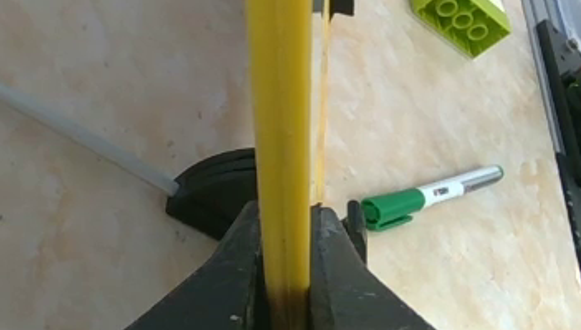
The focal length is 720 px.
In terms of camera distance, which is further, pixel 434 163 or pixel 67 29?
pixel 434 163

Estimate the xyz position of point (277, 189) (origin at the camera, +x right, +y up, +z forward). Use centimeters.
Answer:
(-0.2, -0.3, 8.9)

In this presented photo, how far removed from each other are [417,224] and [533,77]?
0.934 feet

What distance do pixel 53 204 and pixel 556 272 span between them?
1.019ft

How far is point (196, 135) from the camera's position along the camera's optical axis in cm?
25.6

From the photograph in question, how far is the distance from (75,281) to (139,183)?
0.140 feet

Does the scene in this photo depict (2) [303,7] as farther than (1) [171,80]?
No

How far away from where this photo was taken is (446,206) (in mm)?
361

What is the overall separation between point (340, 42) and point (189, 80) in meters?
0.120

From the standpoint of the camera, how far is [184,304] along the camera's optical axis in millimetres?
95

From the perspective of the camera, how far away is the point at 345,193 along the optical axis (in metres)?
0.305

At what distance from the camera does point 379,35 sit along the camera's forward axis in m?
0.405

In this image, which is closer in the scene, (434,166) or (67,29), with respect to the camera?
(67,29)

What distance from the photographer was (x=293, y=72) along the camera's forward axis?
0.076 meters

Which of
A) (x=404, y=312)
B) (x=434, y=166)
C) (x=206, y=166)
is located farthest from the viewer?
(x=434, y=166)

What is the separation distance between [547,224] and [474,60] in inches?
4.80

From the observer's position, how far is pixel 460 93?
1.454ft

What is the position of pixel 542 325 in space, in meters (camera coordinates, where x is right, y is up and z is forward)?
(0.129, -0.082, 0.370)

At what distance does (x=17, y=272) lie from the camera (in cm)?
18.4

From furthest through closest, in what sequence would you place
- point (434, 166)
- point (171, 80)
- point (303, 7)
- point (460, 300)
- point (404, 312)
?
1. point (434, 166)
2. point (460, 300)
3. point (171, 80)
4. point (404, 312)
5. point (303, 7)

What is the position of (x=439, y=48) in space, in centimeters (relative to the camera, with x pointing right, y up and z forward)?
(9.5, 7.5, 45.7)

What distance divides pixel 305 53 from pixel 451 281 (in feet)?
0.891

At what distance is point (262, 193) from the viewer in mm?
91
